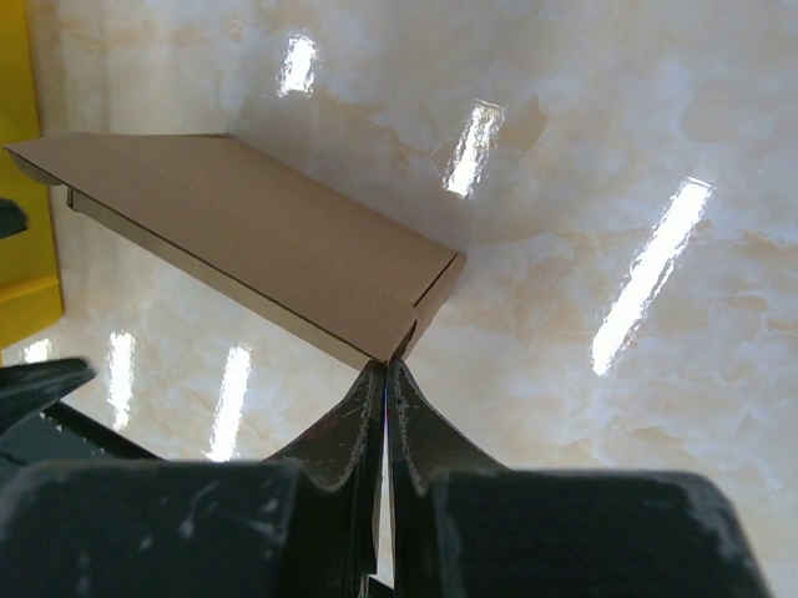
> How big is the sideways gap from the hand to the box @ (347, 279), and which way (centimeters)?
1cm to the left
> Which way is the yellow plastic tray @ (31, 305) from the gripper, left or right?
left
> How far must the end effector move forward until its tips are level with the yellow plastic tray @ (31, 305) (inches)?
approximately 4in
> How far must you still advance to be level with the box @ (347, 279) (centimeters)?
approximately 2cm
